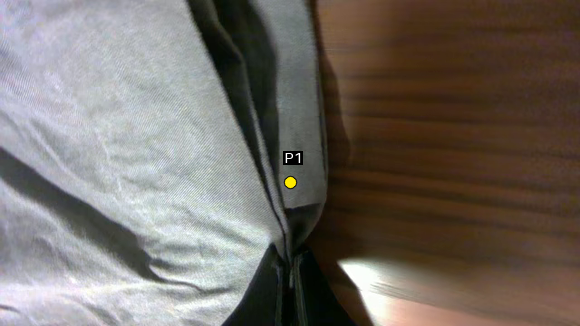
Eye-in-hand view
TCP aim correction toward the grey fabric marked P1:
Right by 0.00 meters, up by 0.03 meters
